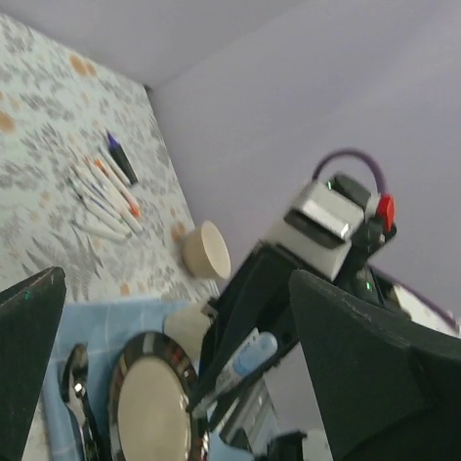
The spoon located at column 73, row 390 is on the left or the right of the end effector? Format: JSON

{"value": "left"}

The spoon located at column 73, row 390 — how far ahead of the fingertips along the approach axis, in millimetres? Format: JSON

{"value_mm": 40}

